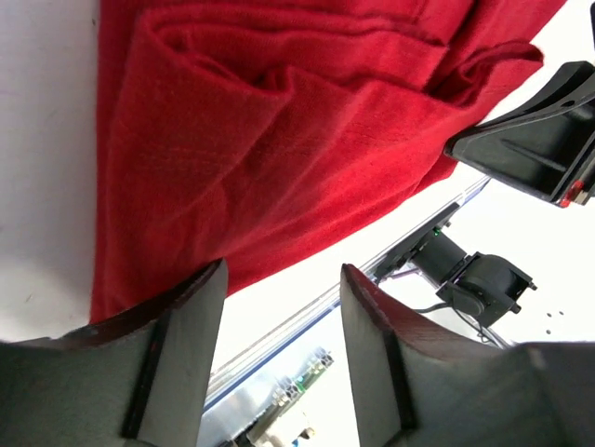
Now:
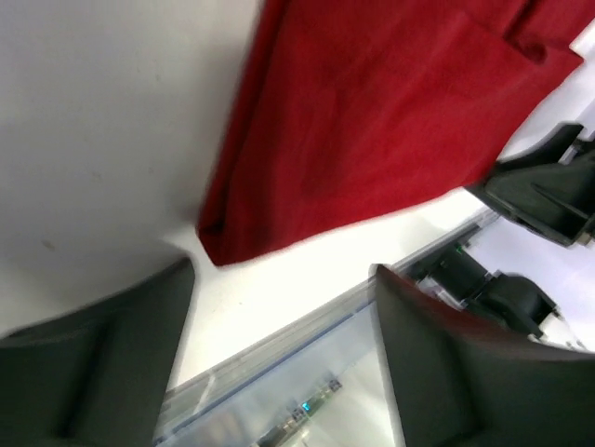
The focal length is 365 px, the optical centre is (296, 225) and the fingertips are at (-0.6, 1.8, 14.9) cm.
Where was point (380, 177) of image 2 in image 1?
[309, 223]
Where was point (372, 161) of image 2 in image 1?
[292, 218]
